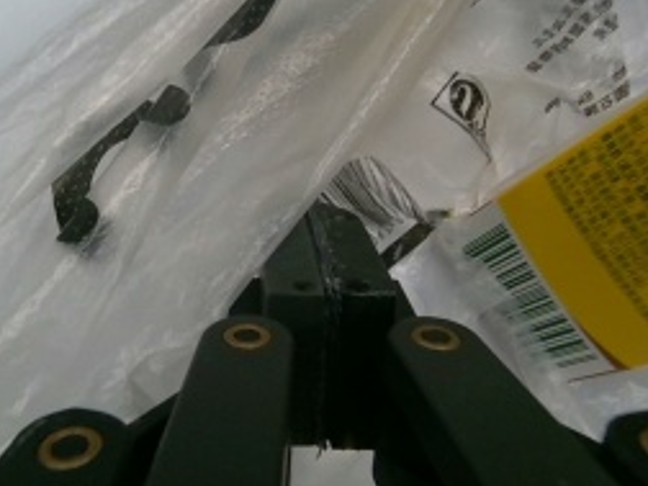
How far from the surface at [495, 176] is the surface at [225, 363]? Tell me briefly.
=> The Euclidean distance from the surface at [225, 363] to the surface at [495, 176] measures 100 mm.
If you measured straight from the surface at [520, 235] to the surface at [3, 99] with a ruler, what would you get? Tell me briefly.
=> The surface at [520, 235] and the surface at [3, 99] sit about 109 mm from each other.
Checking: how far is the surface at [3, 99] from my camera right now? Tell me briefly.
=> Relative to the camera, the surface at [3, 99] sits at a depth of 109 mm.
farther from camera: the surface at [495, 176] than the surface at [608, 304]? (yes/no)
=> yes
i need the depth for the surface at [520, 235]
Tell me briefly.
=> The distance from the camera to the surface at [520, 235] is 113 mm.
